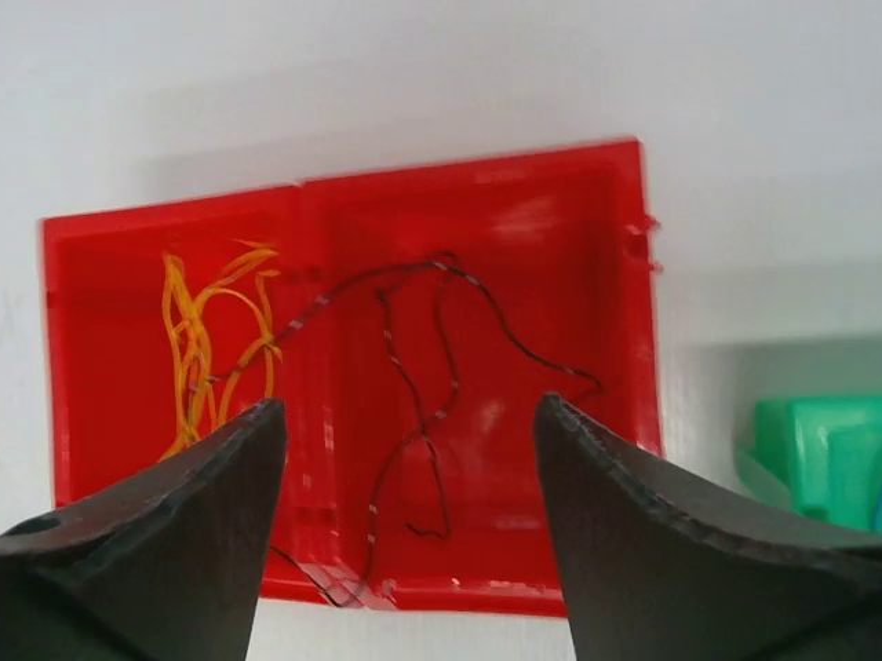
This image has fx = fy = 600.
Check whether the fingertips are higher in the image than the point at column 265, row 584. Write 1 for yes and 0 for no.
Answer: 1
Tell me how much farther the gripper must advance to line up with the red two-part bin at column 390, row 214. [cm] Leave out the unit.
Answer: 9.3
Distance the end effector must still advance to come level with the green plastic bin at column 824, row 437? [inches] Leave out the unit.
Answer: 0.3
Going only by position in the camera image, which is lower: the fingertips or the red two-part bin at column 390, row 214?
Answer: the fingertips
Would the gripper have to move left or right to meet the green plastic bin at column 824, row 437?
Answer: right
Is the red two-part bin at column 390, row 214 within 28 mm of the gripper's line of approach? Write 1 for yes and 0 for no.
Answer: 1
